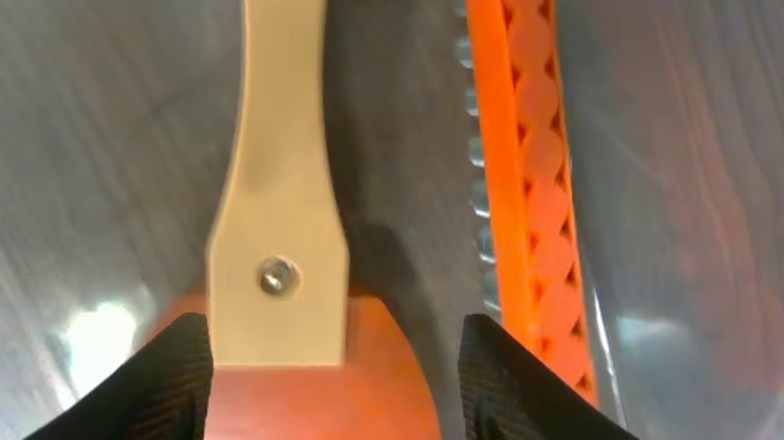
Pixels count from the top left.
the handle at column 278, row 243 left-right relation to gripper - left
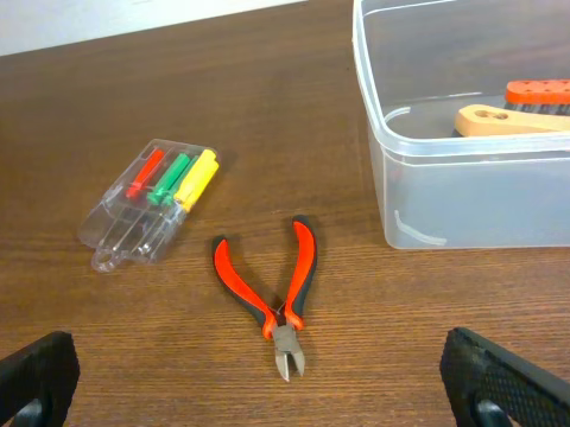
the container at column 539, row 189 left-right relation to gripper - right
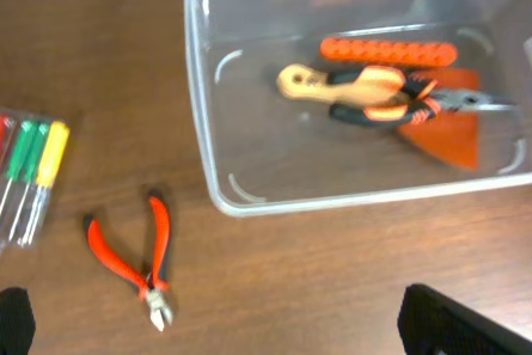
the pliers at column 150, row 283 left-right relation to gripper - left
